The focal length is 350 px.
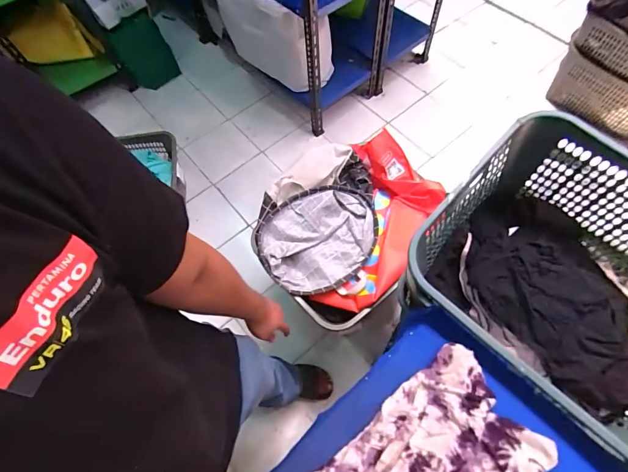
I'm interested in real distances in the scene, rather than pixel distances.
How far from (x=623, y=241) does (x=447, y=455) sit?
0.586 metres

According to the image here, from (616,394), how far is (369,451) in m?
0.485

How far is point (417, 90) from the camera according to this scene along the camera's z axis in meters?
1.828

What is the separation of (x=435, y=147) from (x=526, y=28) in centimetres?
98.3

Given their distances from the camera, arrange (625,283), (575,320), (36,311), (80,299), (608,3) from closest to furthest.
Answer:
1. (36,311)
2. (80,299)
3. (575,320)
4. (625,283)
5. (608,3)

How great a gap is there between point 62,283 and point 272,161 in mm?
1616

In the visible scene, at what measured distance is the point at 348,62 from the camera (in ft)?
5.308

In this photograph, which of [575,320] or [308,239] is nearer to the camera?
[575,320]

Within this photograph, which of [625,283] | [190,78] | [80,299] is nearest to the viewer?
[80,299]

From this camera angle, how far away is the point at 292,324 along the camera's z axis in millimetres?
1390

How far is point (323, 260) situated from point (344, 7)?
987mm

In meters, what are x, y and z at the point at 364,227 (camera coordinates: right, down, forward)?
(0.152, -0.027, 1.058)

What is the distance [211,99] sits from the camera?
6.261ft

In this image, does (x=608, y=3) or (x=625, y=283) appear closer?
(x=625, y=283)

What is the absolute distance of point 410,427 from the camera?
55.8 cm

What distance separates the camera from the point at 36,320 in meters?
0.168

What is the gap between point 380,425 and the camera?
54.1 cm

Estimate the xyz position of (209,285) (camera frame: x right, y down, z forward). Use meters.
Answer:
(-0.135, 0.064, 0.455)

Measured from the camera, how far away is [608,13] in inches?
50.86

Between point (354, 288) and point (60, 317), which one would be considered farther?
point (354, 288)

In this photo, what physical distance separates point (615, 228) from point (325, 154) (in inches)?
28.64

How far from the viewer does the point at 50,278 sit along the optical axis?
0.577ft

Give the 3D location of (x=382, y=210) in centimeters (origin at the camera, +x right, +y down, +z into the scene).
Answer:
(21.3, -8.0, 108.9)
